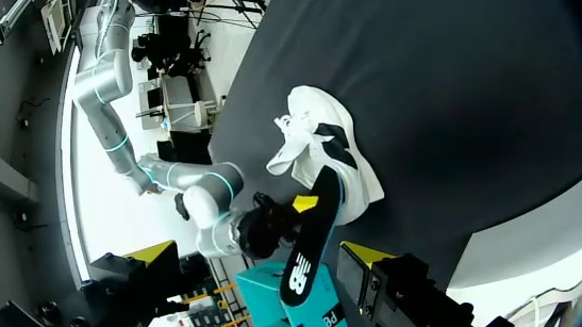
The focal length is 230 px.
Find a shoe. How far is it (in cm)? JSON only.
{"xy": [316, 128], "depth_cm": 39.4}
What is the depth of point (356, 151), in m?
0.380
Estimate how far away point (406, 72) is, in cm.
27.1
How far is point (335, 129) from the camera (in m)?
0.383
